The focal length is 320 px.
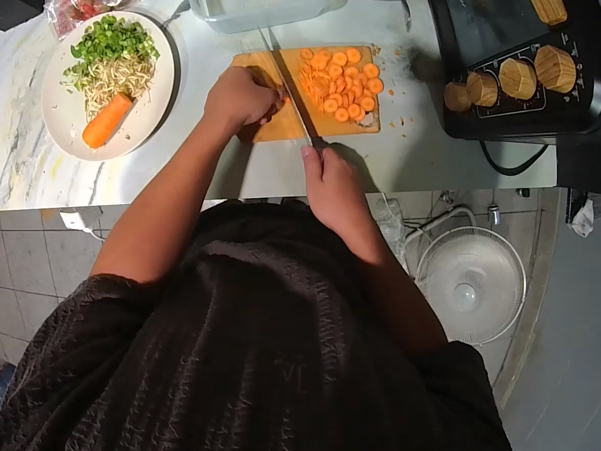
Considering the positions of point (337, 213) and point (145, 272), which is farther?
point (337, 213)

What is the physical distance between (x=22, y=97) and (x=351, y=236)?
0.63m

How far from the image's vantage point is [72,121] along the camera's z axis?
0.40m

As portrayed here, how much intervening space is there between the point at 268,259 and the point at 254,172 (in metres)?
0.17

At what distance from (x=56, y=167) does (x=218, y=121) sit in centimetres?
35.0

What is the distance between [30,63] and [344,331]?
0.68 meters

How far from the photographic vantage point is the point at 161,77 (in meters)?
0.40

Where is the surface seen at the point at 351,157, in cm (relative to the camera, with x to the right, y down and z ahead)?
(7.8, -10.0, 46.1)

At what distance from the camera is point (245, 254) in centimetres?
33.4

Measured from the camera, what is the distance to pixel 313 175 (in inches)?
15.24

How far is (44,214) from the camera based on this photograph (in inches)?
51.42

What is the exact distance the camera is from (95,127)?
14.69 inches

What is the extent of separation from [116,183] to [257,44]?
0.31m

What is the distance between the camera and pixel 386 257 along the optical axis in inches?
14.58

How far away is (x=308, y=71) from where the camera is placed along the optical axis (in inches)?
16.24

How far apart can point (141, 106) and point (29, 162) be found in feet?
0.86

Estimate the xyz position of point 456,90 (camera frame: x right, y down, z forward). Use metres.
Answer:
(0.226, -0.176, 0.370)

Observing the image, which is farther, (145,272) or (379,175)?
(379,175)

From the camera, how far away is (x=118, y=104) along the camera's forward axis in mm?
380

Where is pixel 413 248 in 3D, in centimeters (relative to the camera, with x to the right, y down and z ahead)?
(55.3, 11.6, 146.4)
